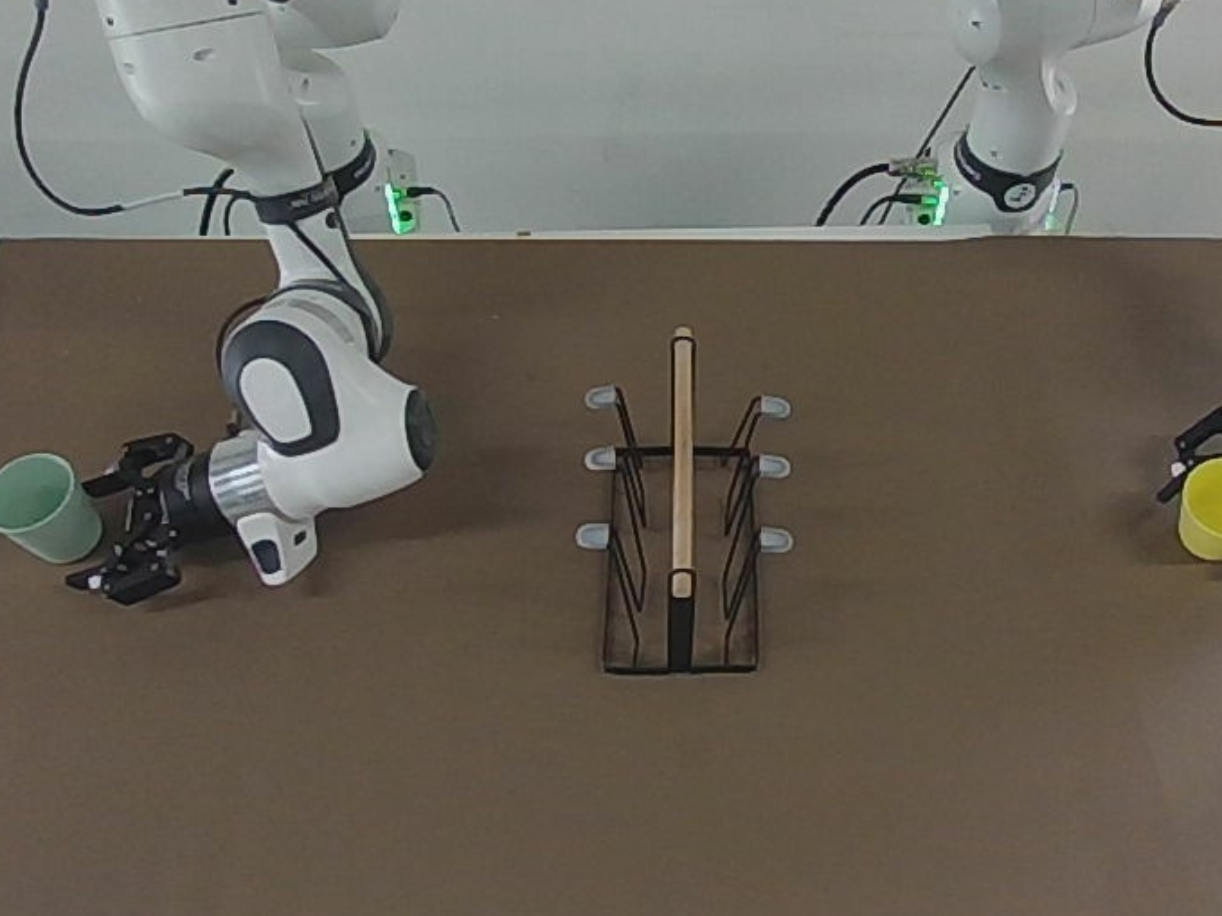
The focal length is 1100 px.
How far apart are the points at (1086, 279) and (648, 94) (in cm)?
88.3
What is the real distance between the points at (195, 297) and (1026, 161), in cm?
93.8
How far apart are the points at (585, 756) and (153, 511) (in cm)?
42.7
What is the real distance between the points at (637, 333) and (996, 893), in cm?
63.3
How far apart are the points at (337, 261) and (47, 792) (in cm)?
48.4
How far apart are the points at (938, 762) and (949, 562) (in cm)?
19.2
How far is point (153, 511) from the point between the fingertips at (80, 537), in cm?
8.9
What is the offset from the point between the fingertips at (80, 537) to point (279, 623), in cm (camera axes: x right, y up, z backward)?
18.4, -7.4, 1.8
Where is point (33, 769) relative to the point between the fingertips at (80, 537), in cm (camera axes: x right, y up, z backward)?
1.5, -17.8, 9.7
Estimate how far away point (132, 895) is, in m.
0.831
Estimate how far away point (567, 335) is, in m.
1.166
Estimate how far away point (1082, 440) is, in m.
1.089
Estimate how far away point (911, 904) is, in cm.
84.0
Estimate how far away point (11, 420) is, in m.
1.084
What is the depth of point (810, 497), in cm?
105.1
